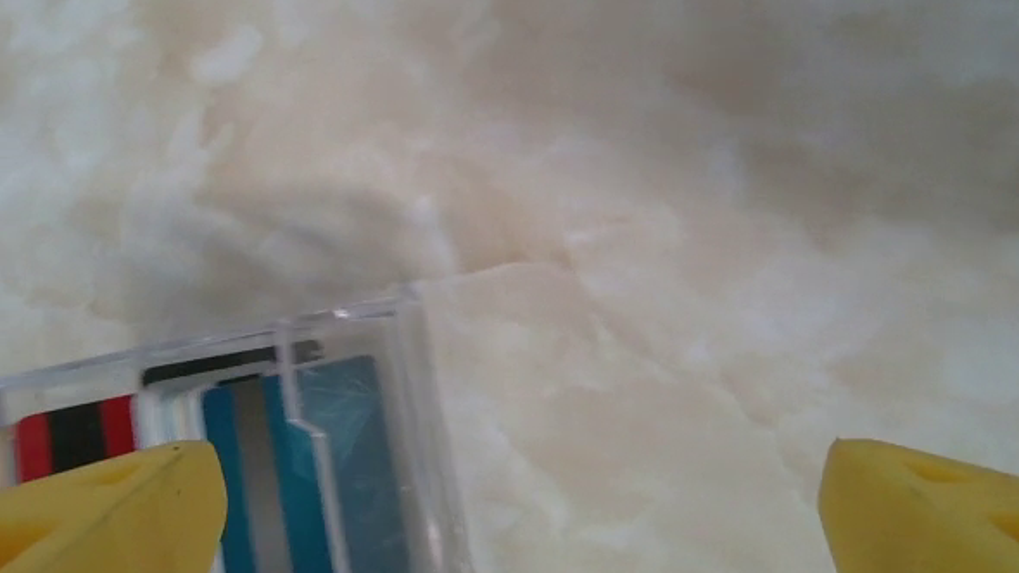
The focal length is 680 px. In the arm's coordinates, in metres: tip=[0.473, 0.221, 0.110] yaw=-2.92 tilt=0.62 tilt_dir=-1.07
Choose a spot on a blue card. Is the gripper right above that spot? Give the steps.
Blue card: pixel (294, 487)
Going straight down, the gripper lands at: (587, 395)
Error right in the image ≈ -0.062 m
Error up in the image ≈ -0.018 m
Image right, in the arm's axes = (cos(yaw), sin(yaw)) = (cos(-2.92), sin(-2.92)) = (-0.976, -0.220)
Image up, in the arm's axes = (-sin(yaw), cos(yaw)) = (0.220, -0.976)
Move = error right * image right + error up * image up = -0.062 * (-0.976, -0.220) + (-0.018) * (0.220, -0.976) = (0.057, 0.031) m
New position = tip + move = (0.473, 0.221) + (0.057, 0.031) = (0.530, 0.252) m
Length of the move = sqrt(0.057^2 + 0.031^2) = 0.065 m
Lined up (within 0.02 m)? 0.065 >= 0.02, so no
